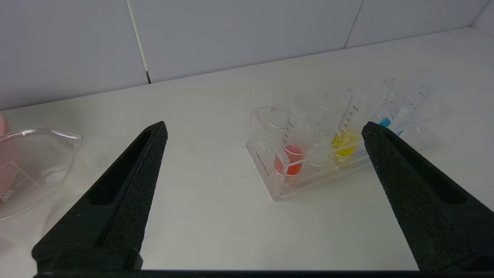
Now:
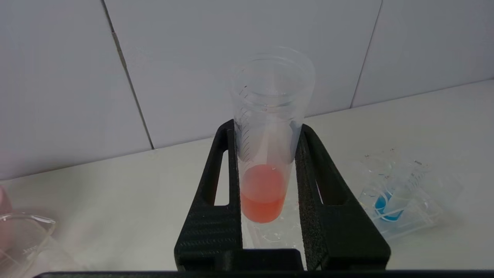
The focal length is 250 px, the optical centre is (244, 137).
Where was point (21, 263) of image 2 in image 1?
[39, 185]
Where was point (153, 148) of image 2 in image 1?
[150, 82]
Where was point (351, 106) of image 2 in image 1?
[345, 47]
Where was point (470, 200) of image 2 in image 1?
[449, 128]
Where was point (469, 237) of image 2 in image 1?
[448, 156]
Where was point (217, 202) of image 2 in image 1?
[227, 131]
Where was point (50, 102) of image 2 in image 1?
[37, 20]
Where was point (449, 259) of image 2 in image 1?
hidden
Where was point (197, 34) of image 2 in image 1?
out of view
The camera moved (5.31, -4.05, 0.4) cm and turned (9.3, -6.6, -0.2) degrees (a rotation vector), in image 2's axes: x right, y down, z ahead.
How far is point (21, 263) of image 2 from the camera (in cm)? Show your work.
In image 1: (39, 185)
Lens distortion: small
Without the rotation = (39, 185) rotated by (-9.3, 6.6, 0.2) degrees = (76, 222)
Shift in x = 76 − 21 = 55 px
Pixels from centre = 76 − 244 = -168 px
Depth = (focal length × move right − pixels from centre × move ahead) / shift = (250 × 5.31 − (-168) × 0.4) / 55 = (1327.5 − (-67.2)) / 55 = 1394.7 / 55 = 25.4 cm
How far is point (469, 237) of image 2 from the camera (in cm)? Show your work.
In image 1: (448, 156)
Lens distortion: small
Without the rotation = (448, 156) rotated by (-9.3, 6.6, 0.2) degrees = (508, 203)
Shift in x = 508 − 469 = 39 px
Pixels from centre = 508 − 244 = 264 px
Depth = (focal length × move right − pixels from centre × move ahead) / shift = (250 × 5.31 − 264 × 0.4) / 39 = (1327.5 − 105.6) / 39 = 1221.9 / 39 = 31.3 cm
